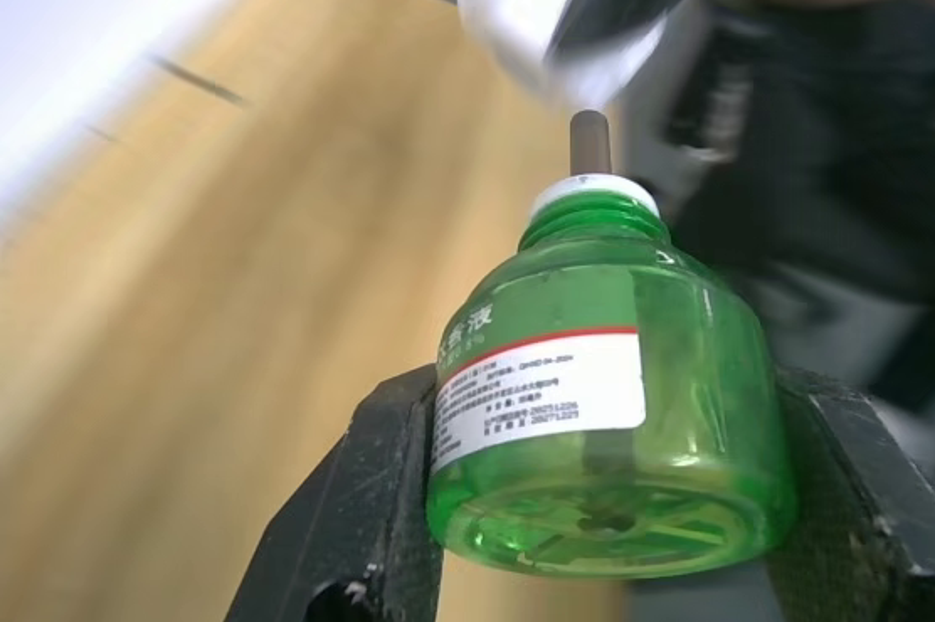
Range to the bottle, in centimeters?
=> approximately 6.4 cm
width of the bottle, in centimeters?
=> approximately 3.8 cm
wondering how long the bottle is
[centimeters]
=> approximately 5.7 cm
